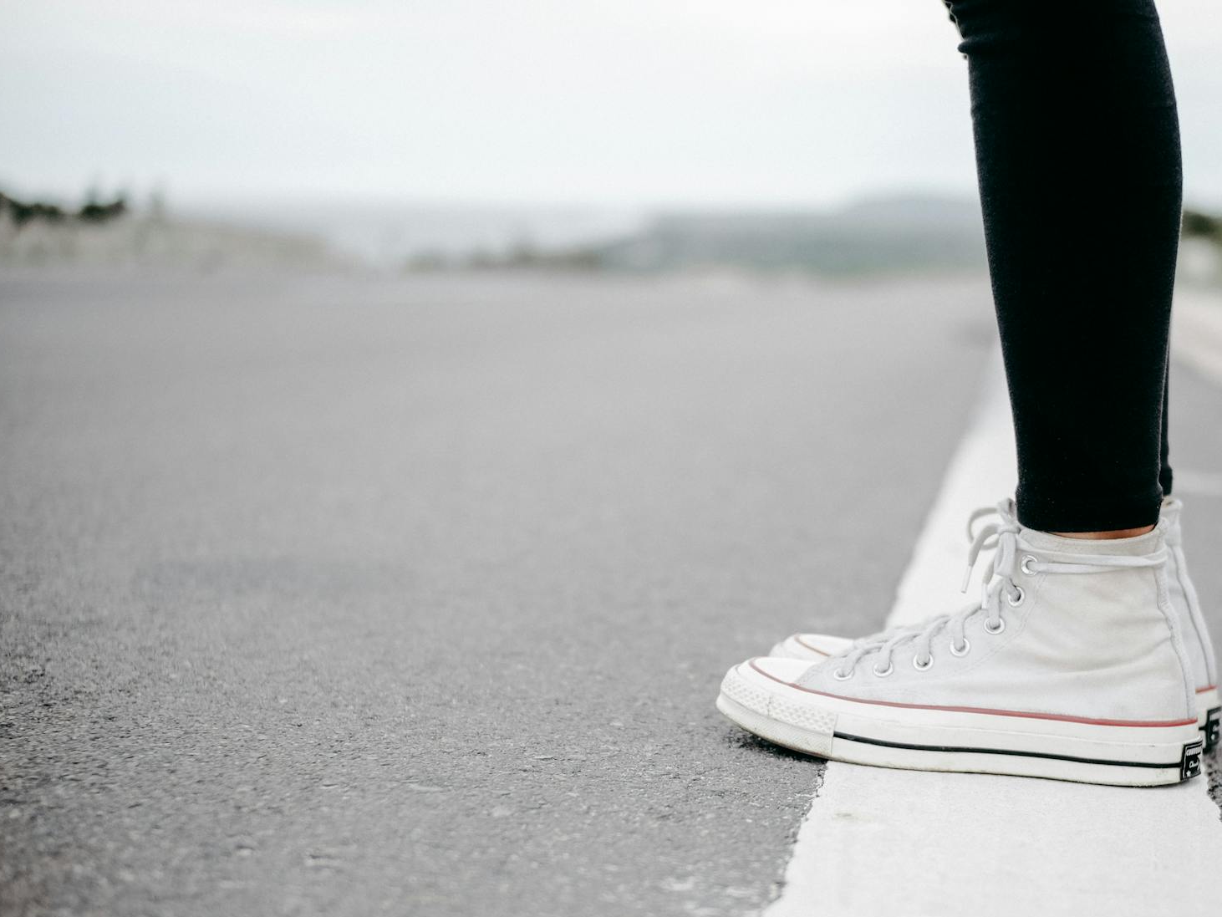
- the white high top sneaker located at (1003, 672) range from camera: 1043 millimeters
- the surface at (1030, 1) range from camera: 956 millimeters
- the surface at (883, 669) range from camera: 1061 millimeters
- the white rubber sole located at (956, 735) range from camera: 1032 millimeters
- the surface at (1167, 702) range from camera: 1029 millimeters
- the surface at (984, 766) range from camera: 1031 millimeters
